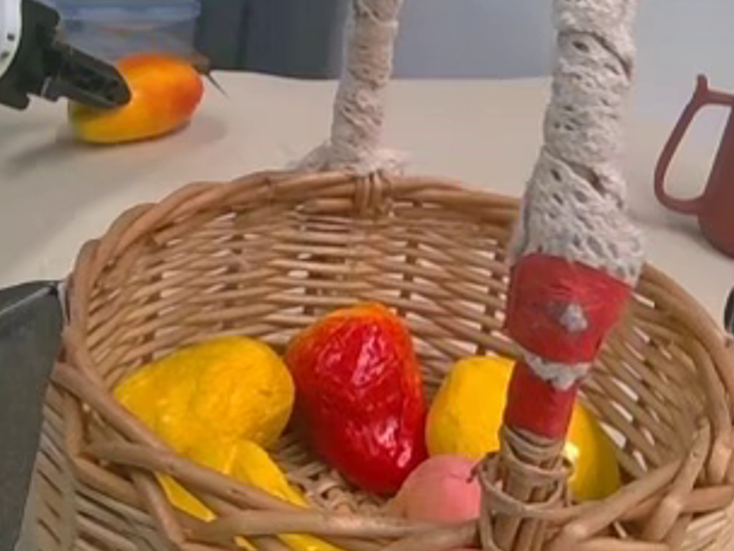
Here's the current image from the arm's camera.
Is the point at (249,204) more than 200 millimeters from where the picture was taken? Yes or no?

yes

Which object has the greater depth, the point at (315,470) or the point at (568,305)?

the point at (315,470)

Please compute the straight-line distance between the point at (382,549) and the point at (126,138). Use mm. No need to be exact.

456 millimeters

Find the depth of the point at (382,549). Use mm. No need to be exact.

176 millimeters

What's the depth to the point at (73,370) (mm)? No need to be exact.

209 millimeters

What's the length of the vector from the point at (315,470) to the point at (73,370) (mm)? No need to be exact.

135 millimeters

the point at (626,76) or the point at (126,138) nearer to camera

the point at (626,76)

